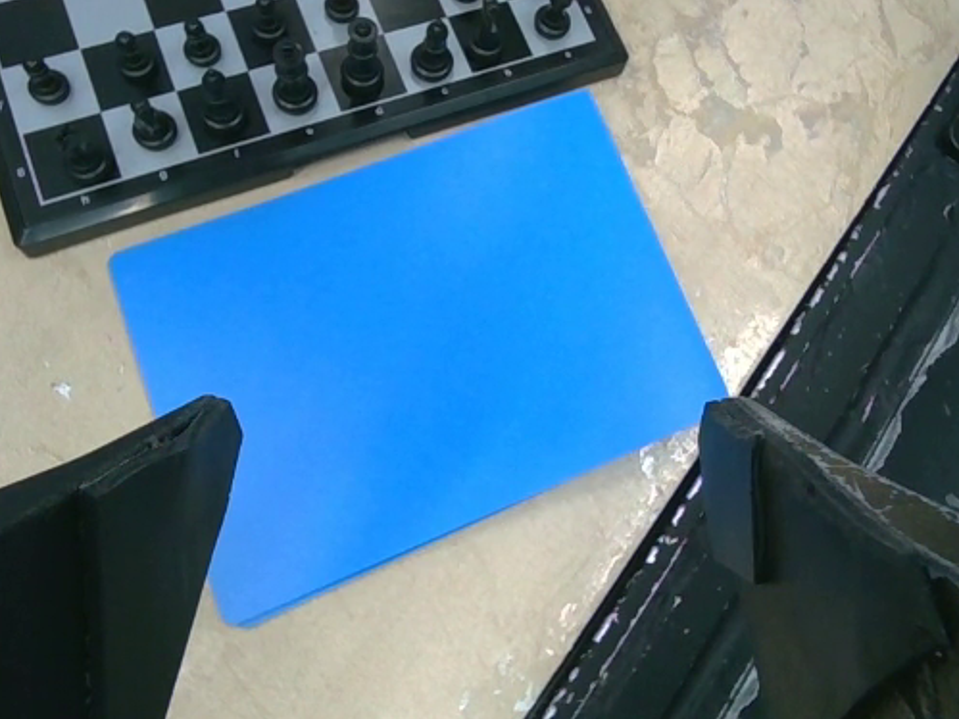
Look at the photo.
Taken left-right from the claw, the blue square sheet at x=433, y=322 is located 1.2 inches left.
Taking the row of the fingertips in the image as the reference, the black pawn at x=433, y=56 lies above it.
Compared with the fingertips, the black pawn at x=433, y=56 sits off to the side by 1.2 inches left.
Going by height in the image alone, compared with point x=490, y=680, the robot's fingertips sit higher.
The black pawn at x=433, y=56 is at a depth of 14.5 inches.
